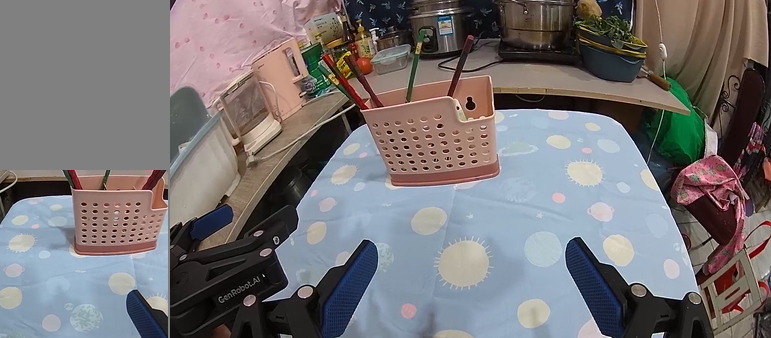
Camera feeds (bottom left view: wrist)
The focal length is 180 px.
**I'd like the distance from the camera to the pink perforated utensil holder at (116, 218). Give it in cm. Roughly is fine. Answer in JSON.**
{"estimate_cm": 31}

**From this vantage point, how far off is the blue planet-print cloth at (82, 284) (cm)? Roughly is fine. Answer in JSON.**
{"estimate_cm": 32}

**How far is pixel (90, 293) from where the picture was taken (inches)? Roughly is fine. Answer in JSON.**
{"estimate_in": 12}

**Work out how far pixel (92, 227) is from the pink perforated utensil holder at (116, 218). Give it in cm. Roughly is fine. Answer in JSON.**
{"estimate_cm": 5}

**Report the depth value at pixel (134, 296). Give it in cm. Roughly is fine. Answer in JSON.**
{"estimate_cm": 11}

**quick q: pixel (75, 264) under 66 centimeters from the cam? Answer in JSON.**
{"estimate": true}

